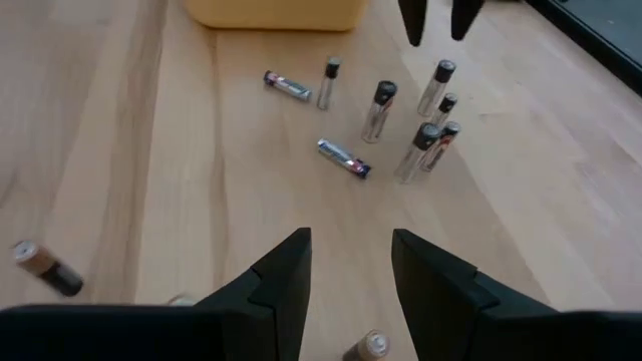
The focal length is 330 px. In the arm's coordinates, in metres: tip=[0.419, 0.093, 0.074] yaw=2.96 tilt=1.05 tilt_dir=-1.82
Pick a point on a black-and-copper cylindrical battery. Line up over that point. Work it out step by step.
Black-and-copper cylindrical battery: pixel (36, 260)
Going straight down, the gripper lands at: (326, 313)
Offset right in the picture ≈ -0.121 m
Offset up in the picture ≈ 0.002 m
Picture right, in the arm's axes = (cos(yaw), sin(yaw)) = (cos(2.96), sin(2.96)) = (-0.984, 0.181)
Picture up, in the arm's axes = (-sin(yaw), cos(yaw)) = (-0.181, -0.984)
Move = offset right × picture right + offset up × picture up = -0.121 × (-0.984, 0.181) + 0.002 × (-0.181, -0.984) = (0.119, -0.024) m
Goal = tip + move = (0.419, 0.093) + (0.119, -0.024) = (0.538, 0.069) m
Length of the move = √(0.119² + (-0.024)²) = 0.121 m
Lined up already (within 0.02 m)? 0.121 ≥ 0.02, so no
